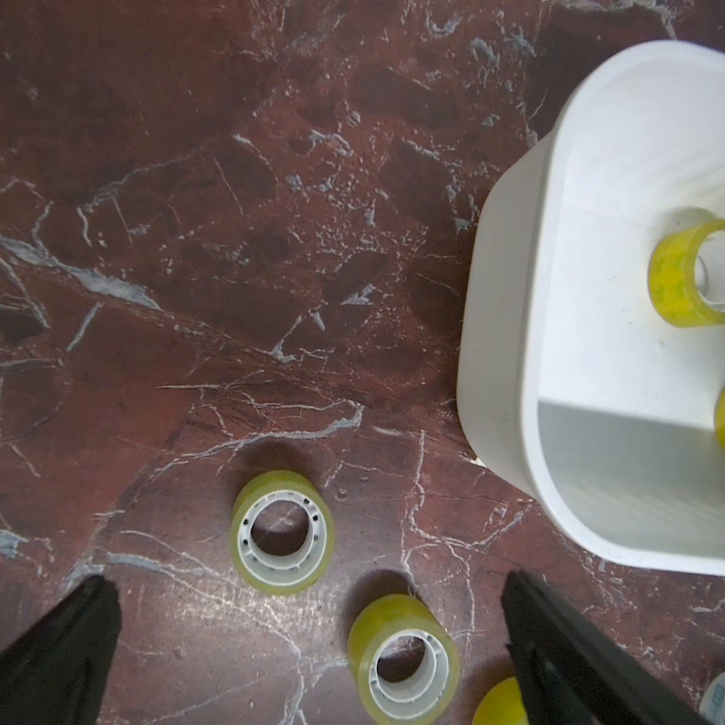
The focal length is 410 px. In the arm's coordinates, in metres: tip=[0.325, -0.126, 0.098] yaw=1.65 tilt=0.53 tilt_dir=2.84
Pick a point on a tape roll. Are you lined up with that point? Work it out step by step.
Tape roll: pixel (413, 701)
Spot straight below the gripper: (274, 499)
Gap right in the picture ≈ 0.060 m
Gap up in the picture ≈ -0.086 m
Picture right, in the arm's axes = (cos(yaw), sin(yaw)) = (cos(1.65), sin(1.65)) = (-0.079, 0.997)
Picture up, in the arm's axes = (-sin(yaw), cos(yaw)) = (-0.997, -0.079)
Move = gap right × picture right + gap up × picture up = 0.060 × (-0.079, 0.997) + (-0.086) × (-0.997, -0.079) = (0.081, 0.067) m
New position = tip + move = (0.325, -0.126) + (0.081, 0.067) = (0.406, -0.059) m
Length of the move = √(0.081² + 0.067²) = 0.105 m
Lined up (within 0.02 m)? 0.105 ≥ 0.02, so no
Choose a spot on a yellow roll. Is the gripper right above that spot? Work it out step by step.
Yellow roll: pixel (703, 278)
Spot straight below the gripper: (274, 499)
Gap right in the picture ≈ 0.210 m
Gap up in the picture ≈ 0.090 m
Picture right, in the arm's axes = (cos(yaw), sin(yaw)) = (cos(1.65), sin(1.65)) = (-0.079, 0.997)
Picture up, in the arm's axes = (-sin(yaw), cos(yaw)) = (-0.997, -0.079)
Move = gap right × picture right + gap up × picture up = 0.210 × (-0.079, 0.997) + 0.090 × (-0.997, -0.079) = (-0.106, 0.202) m
New position = tip + move = (0.325, -0.126) + (-0.106, 0.202) = (0.219, 0.076) m
Length of the move = √((-0.106)² + 0.202²) = 0.228 m
Lined up (within 0.02 m)? 0.228 ≥ 0.02, so no
